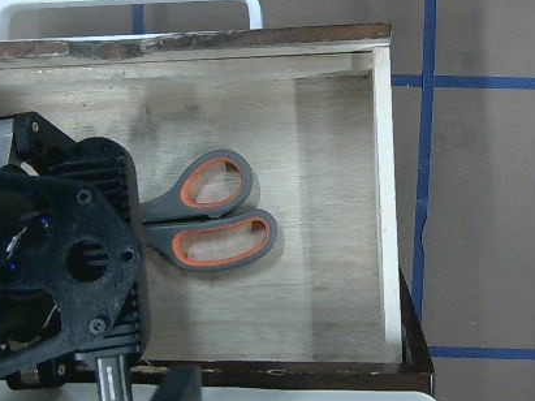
What is the forward (approach-axis) distance from the jaw tips to the scissors @ x=193, y=224?
Answer: 23.0 centimetres
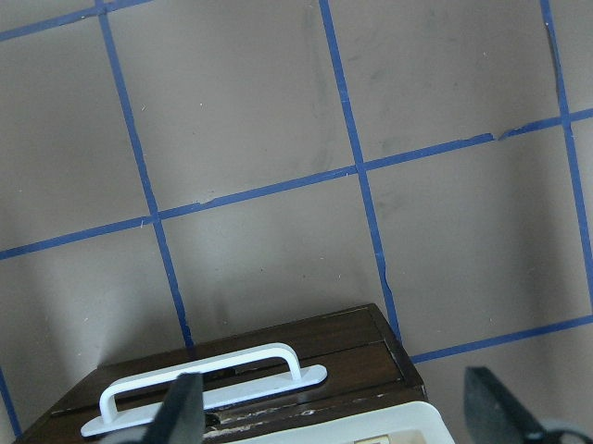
What is the forward (approach-axis) distance from the jaw tips to the white bar handle @ x=271, y=351?
Answer: 18.4 centimetres
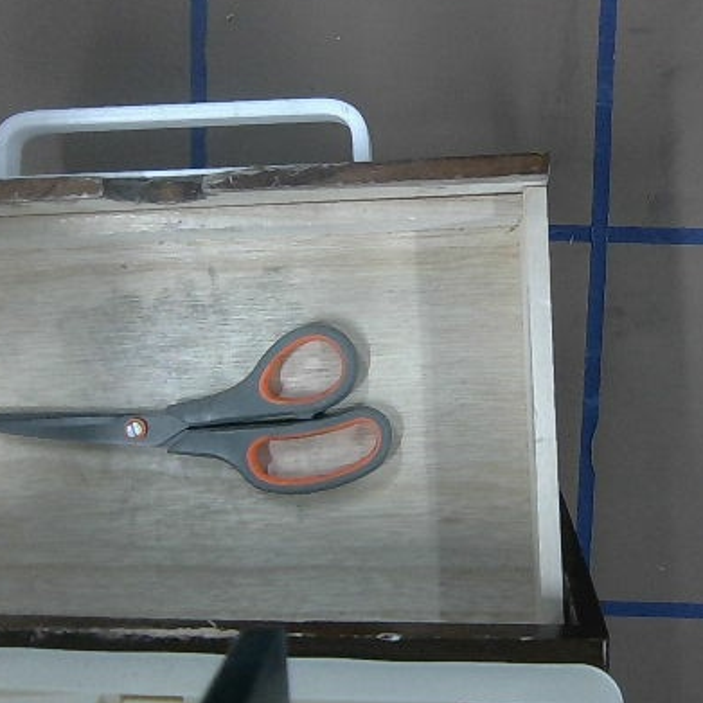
What is the forward (approach-axis) distance from the jaw tips to the white bar handle @ x=31, y=124?
Answer: 22.5 centimetres
